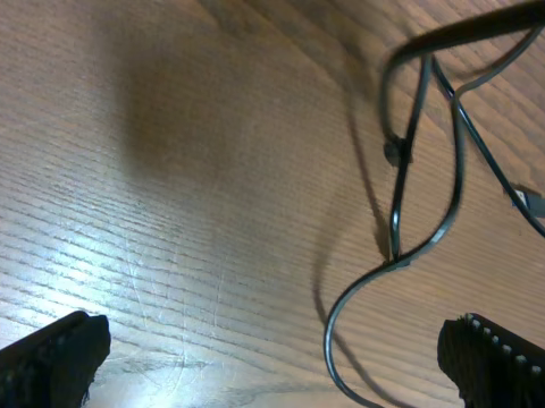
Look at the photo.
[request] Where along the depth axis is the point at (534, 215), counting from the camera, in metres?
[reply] 0.277 m
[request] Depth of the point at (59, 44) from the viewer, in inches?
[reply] 6.8 in
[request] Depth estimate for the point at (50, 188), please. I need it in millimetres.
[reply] 183 mm
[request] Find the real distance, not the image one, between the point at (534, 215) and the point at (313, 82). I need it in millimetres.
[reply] 204 mm
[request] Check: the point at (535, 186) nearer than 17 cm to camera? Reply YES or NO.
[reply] NO
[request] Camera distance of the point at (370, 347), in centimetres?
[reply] 25.5 cm
